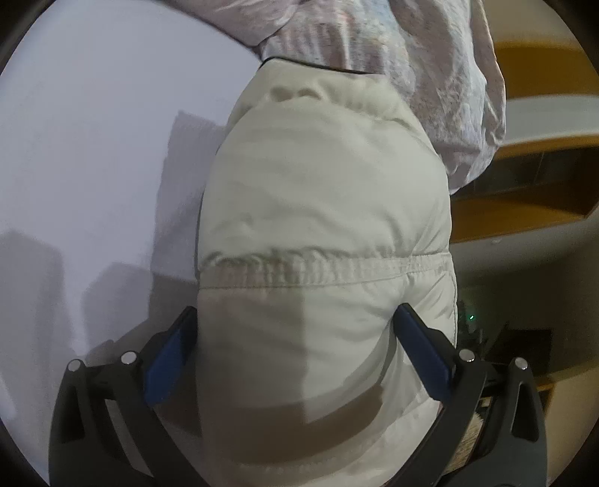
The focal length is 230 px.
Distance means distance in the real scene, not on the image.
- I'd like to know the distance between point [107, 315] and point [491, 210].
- ~190.1 cm
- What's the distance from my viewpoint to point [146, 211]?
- The camera is 8.5 cm from point [146, 211].
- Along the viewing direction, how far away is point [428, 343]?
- About 7.4 cm from the camera.
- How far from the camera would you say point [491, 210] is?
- Looks like 121.8 cm.
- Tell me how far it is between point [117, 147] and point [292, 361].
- About 11.8 cm apart.
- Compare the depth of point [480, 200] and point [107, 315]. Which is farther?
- Point [480, 200], I'd say.
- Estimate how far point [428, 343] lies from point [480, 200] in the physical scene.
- roughly 181.8 cm
